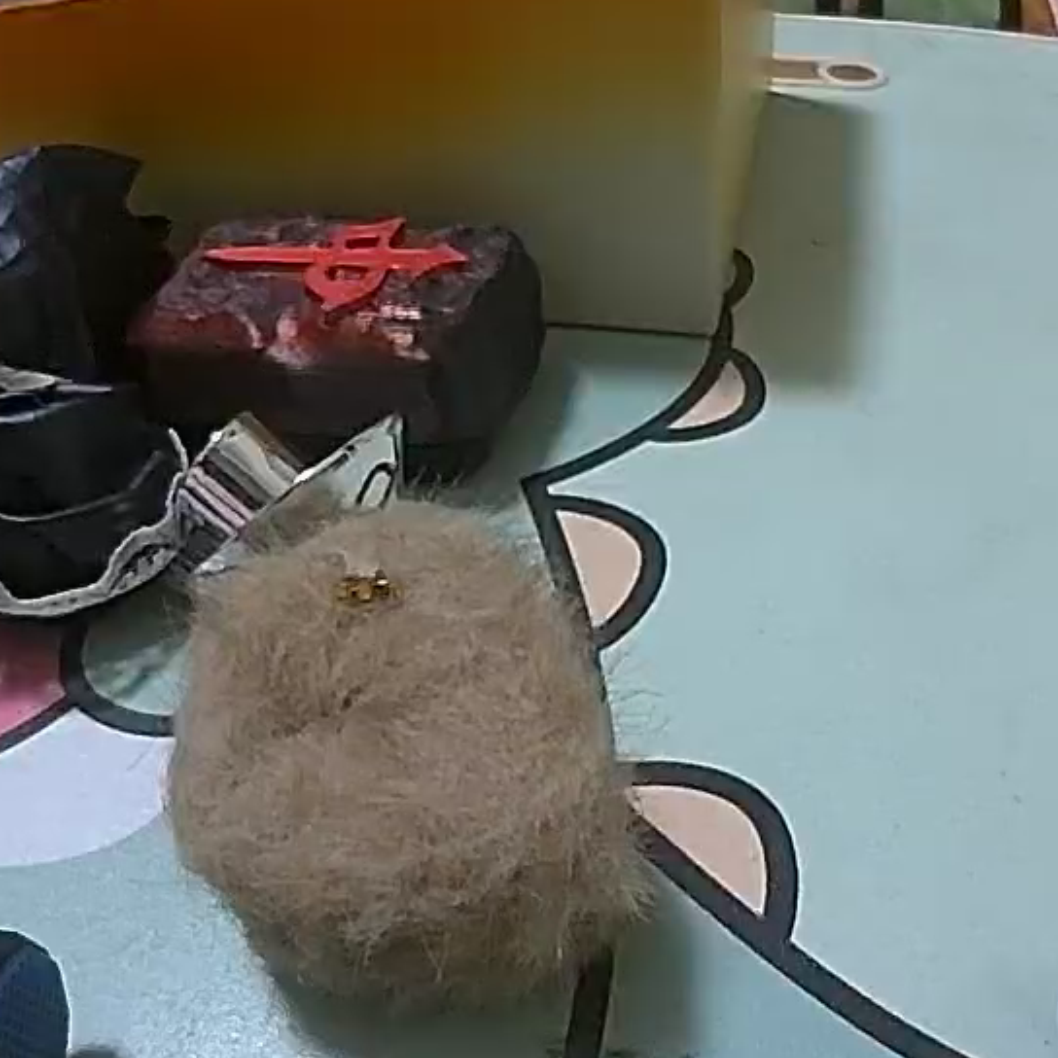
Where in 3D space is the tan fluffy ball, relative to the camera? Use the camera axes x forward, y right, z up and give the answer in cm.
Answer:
(10.8, -1.5, -1.4)
